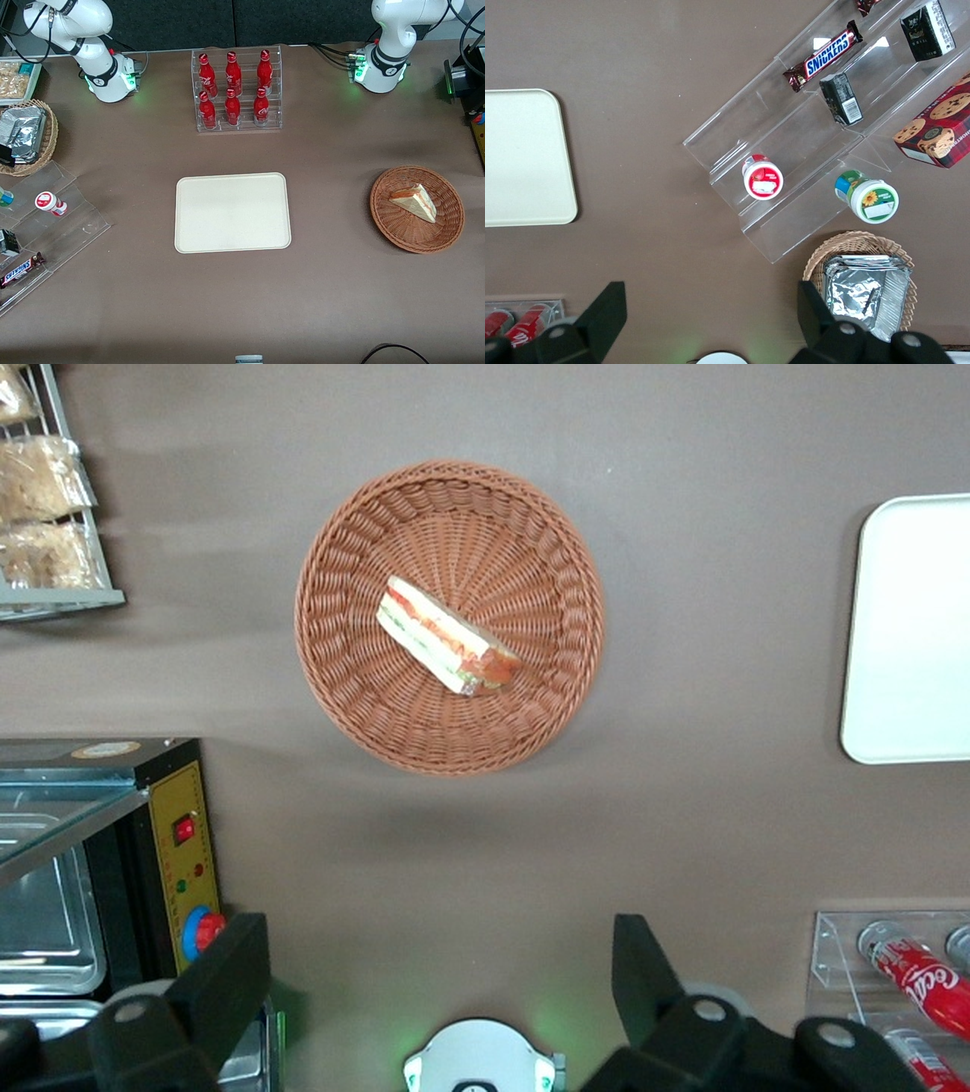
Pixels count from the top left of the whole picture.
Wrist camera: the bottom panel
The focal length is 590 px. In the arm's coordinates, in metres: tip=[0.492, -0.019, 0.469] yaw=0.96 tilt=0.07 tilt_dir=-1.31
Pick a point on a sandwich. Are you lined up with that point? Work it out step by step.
Sandwich: pixel (446, 634)
Where the gripper would land: (495, 689)
Error right in the image ≈ -0.040 m
Error up in the image ≈ 0.060 m
Image right, in the arm's axes = (cos(yaw), sin(yaw)) = (cos(0.96), sin(0.96)) = (0.574, 0.819)
Image up, in the arm's axes = (-sin(yaw), cos(yaw)) = (-0.819, 0.574)
Move = error right × image right + error up × image up = -0.040 × (0.574, 0.819) + 0.060 × (-0.819, 0.574) = (-0.072, 0.002) m
Goal = tip + move = (0.492, -0.019) + (-0.072, 0.002) = (0.420, -0.017) m
Length of the move = √((-0.072)² + 0.002²) = 0.072 m
Lined up (within 0.02 m)? 0.072 ≥ 0.02, so no
